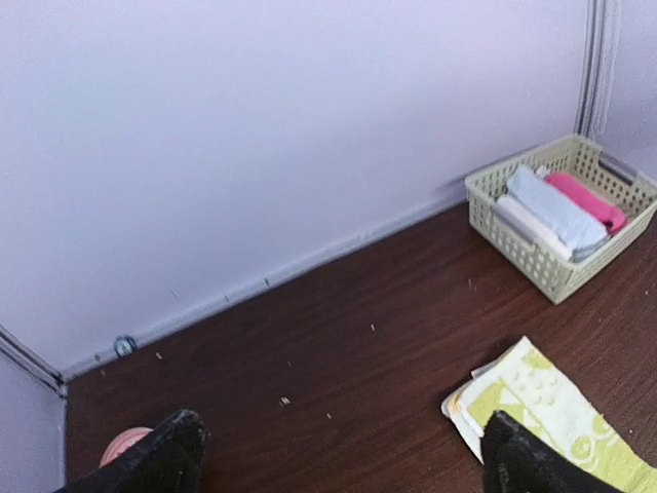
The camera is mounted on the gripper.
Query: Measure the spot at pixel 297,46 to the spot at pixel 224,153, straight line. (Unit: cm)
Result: 15.4 cm
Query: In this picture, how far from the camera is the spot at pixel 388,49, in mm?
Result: 387 mm
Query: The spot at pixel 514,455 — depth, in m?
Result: 0.072 m
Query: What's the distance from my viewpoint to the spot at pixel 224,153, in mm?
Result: 388 mm
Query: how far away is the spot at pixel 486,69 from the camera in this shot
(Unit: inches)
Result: 17.9 in
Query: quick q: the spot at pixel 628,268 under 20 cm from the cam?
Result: nope
